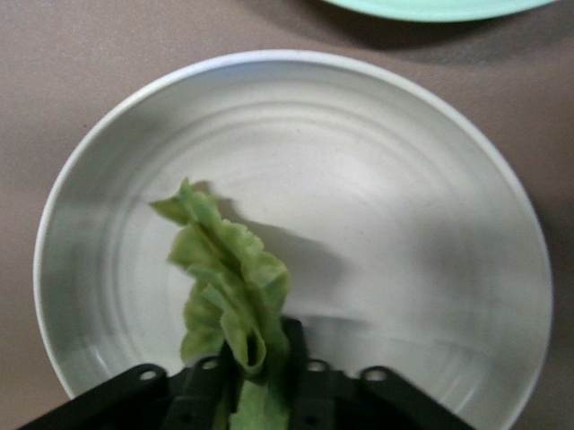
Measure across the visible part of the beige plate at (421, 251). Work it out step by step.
Real size ~ 18.2 cm
Edges: (44, 213), (547, 252)
Size in the image = sqrt((547 - 44)**2 + (252 - 213)**2) = 505 px
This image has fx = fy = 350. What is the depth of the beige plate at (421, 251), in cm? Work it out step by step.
Depth = focal length * real size / size in the image = 350 * 18.2 / 505 = 12.6 cm
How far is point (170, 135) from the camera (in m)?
0.13
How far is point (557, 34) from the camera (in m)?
0.12
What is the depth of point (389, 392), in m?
0.10
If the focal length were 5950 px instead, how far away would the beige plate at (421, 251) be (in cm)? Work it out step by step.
Depth = focal length * real size / size in the image = 5950 * 18.2 / 505 = 214.4 cm
